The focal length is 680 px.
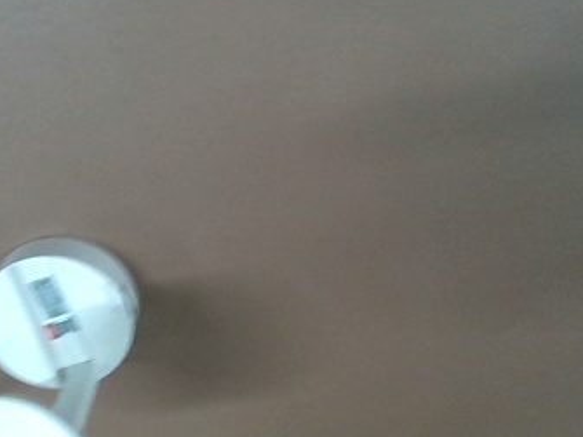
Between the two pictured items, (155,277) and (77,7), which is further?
(155,277)

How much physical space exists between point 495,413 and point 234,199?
0.31 metres

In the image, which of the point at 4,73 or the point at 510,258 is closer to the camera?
the point at 4,73

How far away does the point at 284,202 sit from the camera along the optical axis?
1.706 ft

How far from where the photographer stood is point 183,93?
482mm

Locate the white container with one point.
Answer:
(54,314)

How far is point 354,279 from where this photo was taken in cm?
55.0

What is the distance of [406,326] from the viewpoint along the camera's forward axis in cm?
57.1

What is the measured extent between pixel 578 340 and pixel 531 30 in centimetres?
26.9

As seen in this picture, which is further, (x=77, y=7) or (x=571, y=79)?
(x=571, y=79)

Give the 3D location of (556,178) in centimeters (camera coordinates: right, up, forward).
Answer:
(20.2, 3.0, 53.5)

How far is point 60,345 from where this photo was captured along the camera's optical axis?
51.2cm

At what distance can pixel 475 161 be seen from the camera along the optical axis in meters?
0.52

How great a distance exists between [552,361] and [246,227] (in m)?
0.30

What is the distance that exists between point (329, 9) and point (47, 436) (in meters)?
0.33

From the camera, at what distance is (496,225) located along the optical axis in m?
0.55

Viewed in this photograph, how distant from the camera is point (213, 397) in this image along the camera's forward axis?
1.903 ft

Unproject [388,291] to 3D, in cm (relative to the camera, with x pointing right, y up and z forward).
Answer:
(7.9, -6.0, 55.7)
